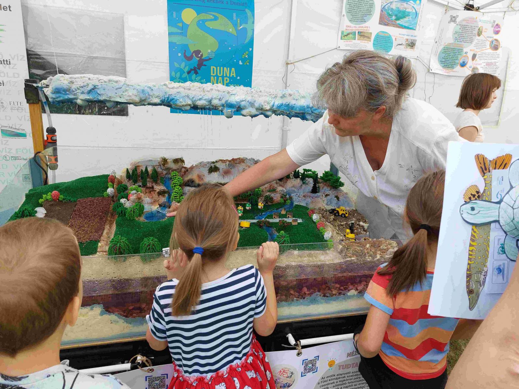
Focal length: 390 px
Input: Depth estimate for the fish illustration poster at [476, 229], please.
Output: approximately 0.576 m
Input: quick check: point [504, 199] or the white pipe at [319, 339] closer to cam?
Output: point [504, 199]
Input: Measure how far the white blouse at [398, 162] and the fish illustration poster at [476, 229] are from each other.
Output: approximately 0.479 m
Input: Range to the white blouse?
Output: approximately 1.032 m
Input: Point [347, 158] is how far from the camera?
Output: approximately 1.155 m
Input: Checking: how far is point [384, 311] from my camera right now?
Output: approximately 0.765 m
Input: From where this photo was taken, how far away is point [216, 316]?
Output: approximately 0.722 m
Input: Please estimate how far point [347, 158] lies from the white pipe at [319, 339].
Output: approximately 0.526 m
